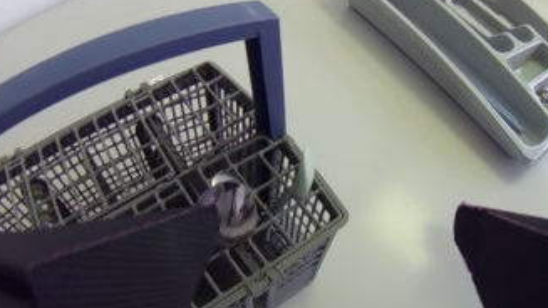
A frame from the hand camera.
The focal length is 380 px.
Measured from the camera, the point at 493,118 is three hundred fifty millimetres away.
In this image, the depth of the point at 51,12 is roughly four hundred eighty-seven millimetres.
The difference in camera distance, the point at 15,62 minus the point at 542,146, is eighty-six millimetres.
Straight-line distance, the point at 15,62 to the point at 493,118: five hundred ninety-eight millimetres.
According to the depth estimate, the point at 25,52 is four hundred thirty-five millimetres from the camera.
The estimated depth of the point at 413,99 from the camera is four hundred twelve millimetres.
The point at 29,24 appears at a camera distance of four hundred seventy millimetres.
